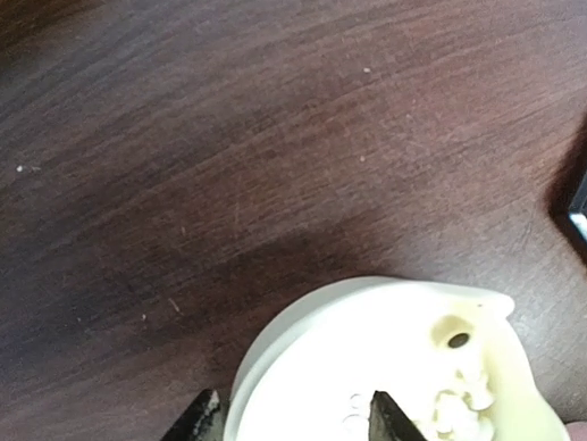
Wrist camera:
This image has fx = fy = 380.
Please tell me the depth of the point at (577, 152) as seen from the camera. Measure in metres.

That's 0.185 m.

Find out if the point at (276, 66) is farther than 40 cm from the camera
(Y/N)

N

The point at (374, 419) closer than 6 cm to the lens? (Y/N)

N

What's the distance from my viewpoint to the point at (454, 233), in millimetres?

About 169 mm from the camera.

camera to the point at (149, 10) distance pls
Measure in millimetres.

159 mm.

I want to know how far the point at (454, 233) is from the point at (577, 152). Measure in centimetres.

About 10.7 cm apart.

